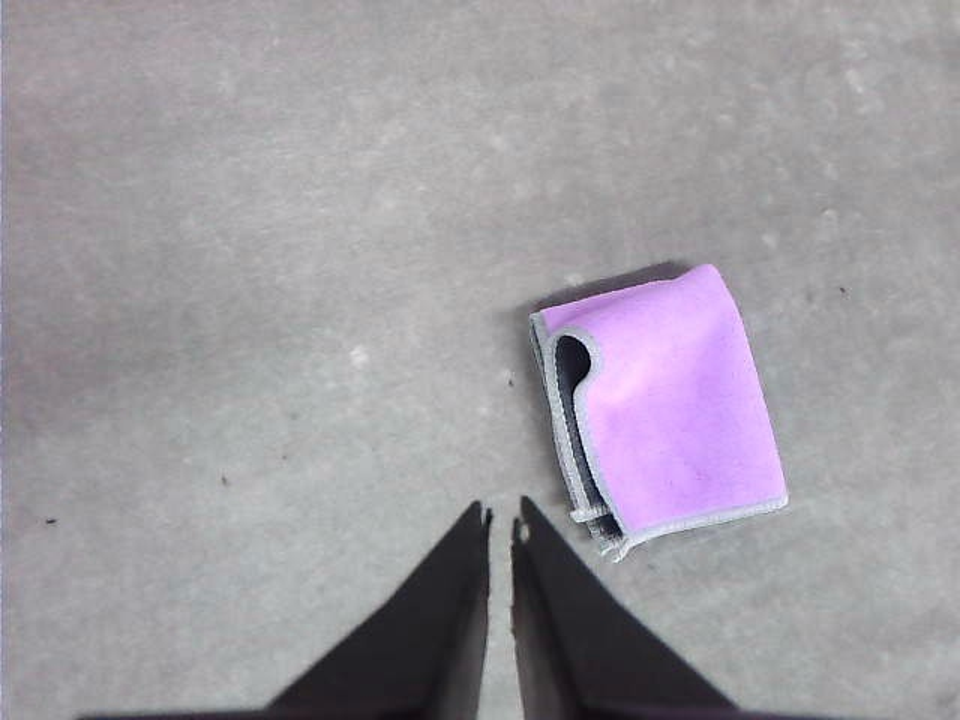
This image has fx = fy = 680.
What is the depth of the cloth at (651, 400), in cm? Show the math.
Actual span ~ 13.3 cm
Endpoints: (621, 290), (688, 529)
Apparent span = sqrt((688 - 621)**2 + (529 - 290)**2) = 248 px
Depth = focal length * actual span / apparent span = 680 * 13.3 / 248 = 36.5 cm
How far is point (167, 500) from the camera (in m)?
0.32
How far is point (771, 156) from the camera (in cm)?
42.8
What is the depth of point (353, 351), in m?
0.35
